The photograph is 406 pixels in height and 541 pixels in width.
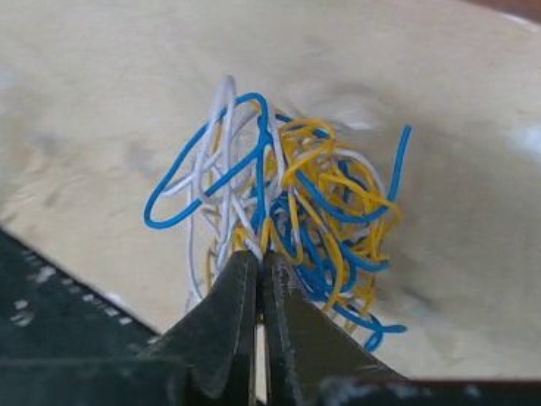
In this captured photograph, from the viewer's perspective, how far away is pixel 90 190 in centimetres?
27.0

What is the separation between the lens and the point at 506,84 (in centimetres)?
18.5

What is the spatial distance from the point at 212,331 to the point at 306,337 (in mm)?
15

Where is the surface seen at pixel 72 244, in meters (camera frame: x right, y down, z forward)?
(-0.096, 0.020, 0.280)

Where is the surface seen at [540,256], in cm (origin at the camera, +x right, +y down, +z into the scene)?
(8.8, 1.7, 18.8)

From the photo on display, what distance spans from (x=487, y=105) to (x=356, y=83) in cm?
4.5

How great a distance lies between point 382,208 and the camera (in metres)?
0.174

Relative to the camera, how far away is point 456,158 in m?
0.195

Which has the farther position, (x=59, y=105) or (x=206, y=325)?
(x=59, y=105)

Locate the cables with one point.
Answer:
(278, 203)

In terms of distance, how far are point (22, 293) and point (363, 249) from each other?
20.2cm

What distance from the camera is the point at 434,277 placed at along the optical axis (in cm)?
20.4

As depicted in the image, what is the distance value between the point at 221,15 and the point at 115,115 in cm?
6.8

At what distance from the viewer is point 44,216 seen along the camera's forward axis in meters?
0.286

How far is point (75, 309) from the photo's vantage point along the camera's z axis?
0.282 meters

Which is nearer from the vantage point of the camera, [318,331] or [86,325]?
[318,331]

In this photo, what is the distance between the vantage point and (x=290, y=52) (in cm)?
21.6

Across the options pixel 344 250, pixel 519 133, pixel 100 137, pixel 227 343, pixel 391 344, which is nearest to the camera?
pixel 227 343
